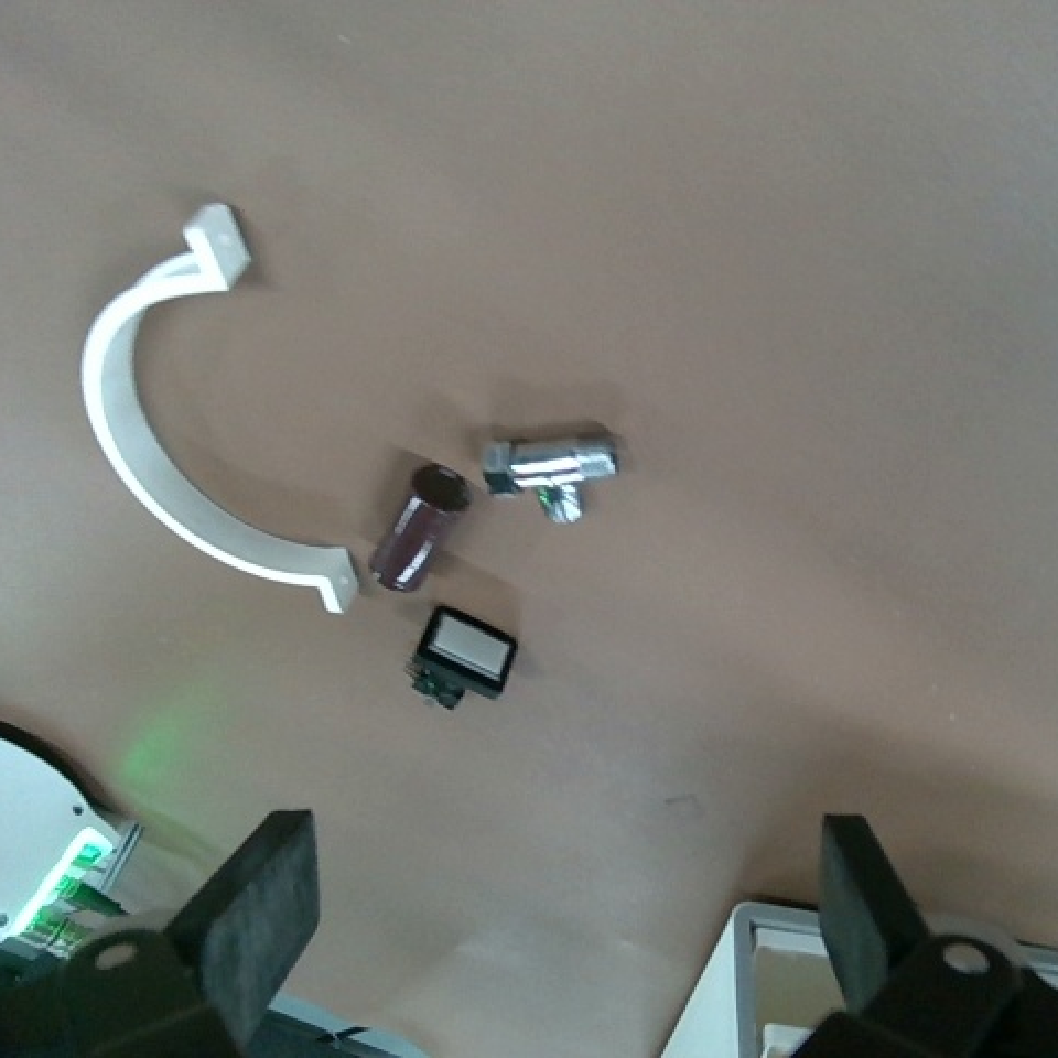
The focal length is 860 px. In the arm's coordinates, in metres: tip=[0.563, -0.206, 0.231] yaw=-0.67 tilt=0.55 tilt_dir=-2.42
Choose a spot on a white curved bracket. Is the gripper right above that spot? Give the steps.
White curved bracket: at (214, 258)
Going straight down, the gripper lands at: (653, 352)
Offset right in the picture ≈ -0.168 m
Offset up in the picture ≈ 0.044 m
Picture right, in the arm's axes = (cos(yaw), sin(yaw)) = (cos(-0.67), sin(-0.67)) = (0.784, -0.621)
Picture up, in the arm's axes = (-sin(yaw), cos(yaw)) = (0.621, 0.784)
Move = offset right × picture right + offset up × picture up = -0.168 × (0.784, -0.621) + 0.044 × (0.621, 0.784) = (-0.104, 0.139) m
Target = tip + move = (0.563, -0.206) + (-0.104, 0.139) = (0.459, -0.067) m
Distance to move = √((-0.104)² + 0.139²) = 0.174 m
Lined up (within 0.02 m)? 0.174 ≥ 0.02, so no
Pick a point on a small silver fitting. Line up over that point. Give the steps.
Small silver fitting: at (549, 468)
Going straight down, the gripper lands at: (653, 352)
Offset right in the picture ≈ -0.044 m
Offset up in the picture ≈ -0.048 m
Picture right, in the arm's axes = (cos(yaw), sin(yaw)) = (cos(-0.67), sin(-0.67)) = (0.784, -0.621)
Picture up, in the arm's axes = (-sin(yaw), cos(yaw)) = (0.621, 0.784)
Move = offset right × picture right + offset up × picture up = -0.044 × (0.784, -0.621) + (-0.048) × (0.621, 0.784) = (-0.064, -0.010) m
Target = tip + move = (0.563, -0.206) + (-0.064, -0.010) = (0.499, -0.216) m
Distance to move = √((-0.064)² + (-0.010)²) = 0.065 m
Lined up already (within 0.02 m)? 0.065 ≥ 0.02, so no
